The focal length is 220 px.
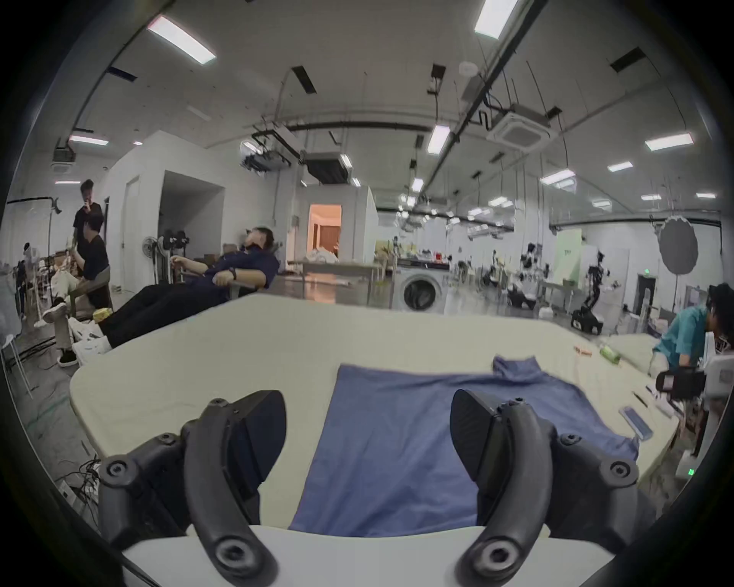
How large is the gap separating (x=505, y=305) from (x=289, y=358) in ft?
17.988

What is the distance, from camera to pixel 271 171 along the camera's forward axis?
5957 millimetres

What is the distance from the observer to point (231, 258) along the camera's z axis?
1365 millimetres

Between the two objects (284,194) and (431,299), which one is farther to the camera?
(284,194)

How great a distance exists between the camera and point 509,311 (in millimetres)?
4058

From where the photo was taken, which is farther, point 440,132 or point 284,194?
point 284,194

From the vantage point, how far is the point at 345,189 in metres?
6.767

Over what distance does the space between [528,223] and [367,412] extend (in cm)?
798.6

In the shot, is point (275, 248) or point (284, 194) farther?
point (284, 194)

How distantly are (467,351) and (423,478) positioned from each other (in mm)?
553

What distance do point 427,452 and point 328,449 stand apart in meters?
0.166

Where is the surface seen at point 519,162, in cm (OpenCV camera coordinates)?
(478.3, -414.8, 486.6)

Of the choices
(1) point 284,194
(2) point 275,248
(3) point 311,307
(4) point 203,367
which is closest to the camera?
(4) point 203,367

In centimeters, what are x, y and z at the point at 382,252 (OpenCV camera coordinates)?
(56.7, -153.8, 788.7)

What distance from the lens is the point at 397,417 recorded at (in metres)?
0.383

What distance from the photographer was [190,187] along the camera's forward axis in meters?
3.808

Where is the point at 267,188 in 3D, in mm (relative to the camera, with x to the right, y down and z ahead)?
(-3254, -3434, 6069)

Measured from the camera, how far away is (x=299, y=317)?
0.932 metres

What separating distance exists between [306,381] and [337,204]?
7.227 metres

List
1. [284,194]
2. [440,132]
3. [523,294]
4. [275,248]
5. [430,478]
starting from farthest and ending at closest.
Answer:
1. [284,194]
2. [523,294]
3. [440,132]
4. [275,248]
5. [430,478]

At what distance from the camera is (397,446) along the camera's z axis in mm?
309

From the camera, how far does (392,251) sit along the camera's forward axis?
7812 mm

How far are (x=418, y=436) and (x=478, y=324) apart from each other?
85.4 centimetres
